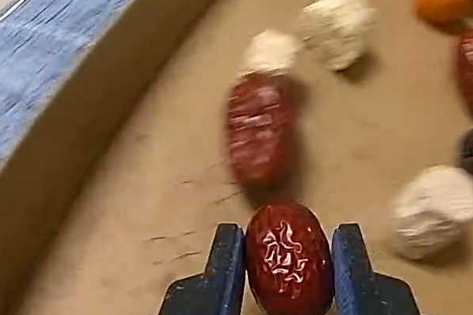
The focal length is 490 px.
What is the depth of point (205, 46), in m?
0.211
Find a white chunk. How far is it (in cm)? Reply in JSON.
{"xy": [441, 201], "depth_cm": 14.7}
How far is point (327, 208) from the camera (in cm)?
17.1
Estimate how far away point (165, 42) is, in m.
0.198
